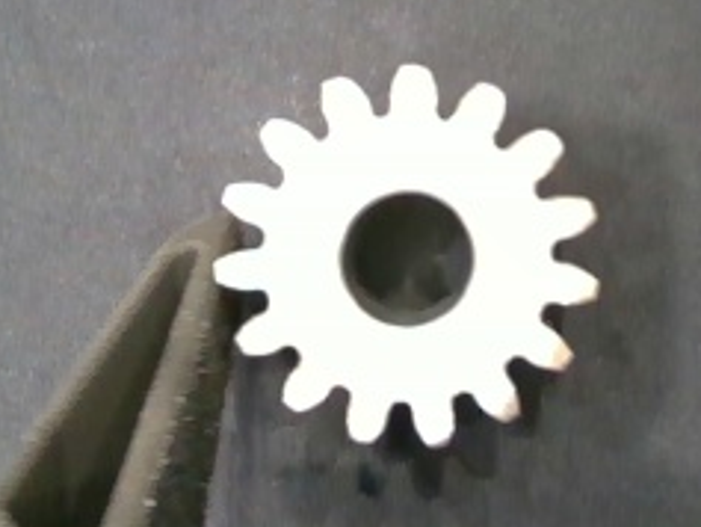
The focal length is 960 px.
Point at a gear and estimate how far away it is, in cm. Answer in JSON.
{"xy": [406, 270], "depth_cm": 12.0}
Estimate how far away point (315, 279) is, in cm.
10.5
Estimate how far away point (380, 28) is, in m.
0.128
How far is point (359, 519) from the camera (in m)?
0.132
